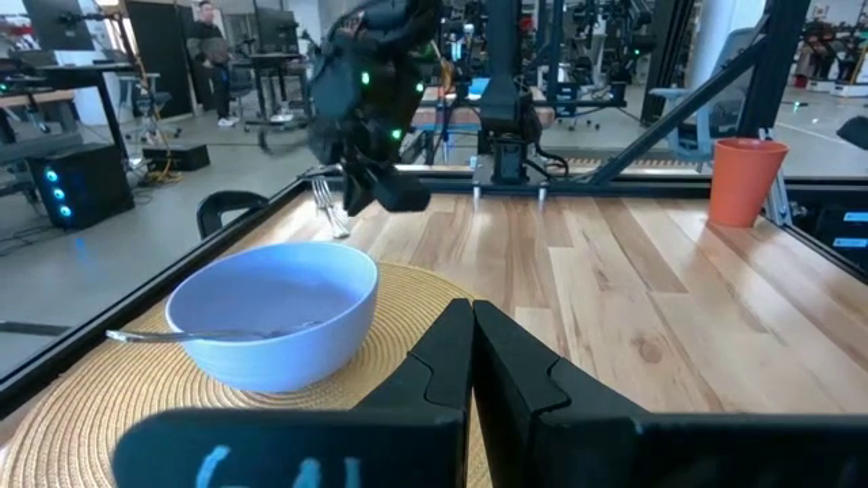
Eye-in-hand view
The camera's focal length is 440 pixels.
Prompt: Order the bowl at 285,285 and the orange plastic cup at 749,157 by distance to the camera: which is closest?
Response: The bowl is closer.

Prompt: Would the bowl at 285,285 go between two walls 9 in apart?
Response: Yep.

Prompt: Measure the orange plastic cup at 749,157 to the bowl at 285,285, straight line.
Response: It's about 61.8 cm.

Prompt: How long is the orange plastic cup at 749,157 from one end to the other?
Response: Best guess, 12.9 cm.

